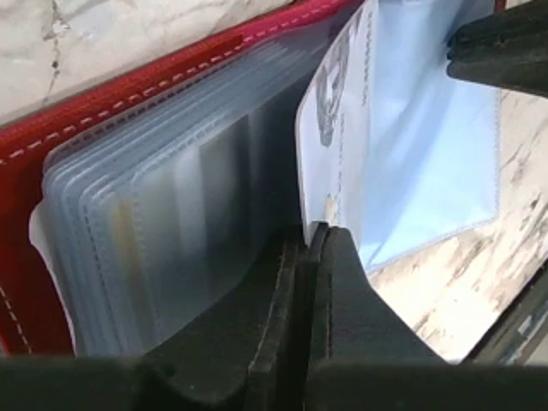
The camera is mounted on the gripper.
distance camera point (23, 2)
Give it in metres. 0.096 m.
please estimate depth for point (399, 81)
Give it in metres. 0.171 m.
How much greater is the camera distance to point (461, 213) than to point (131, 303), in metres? 0.103 m.
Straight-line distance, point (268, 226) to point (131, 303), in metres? 0.032 m.
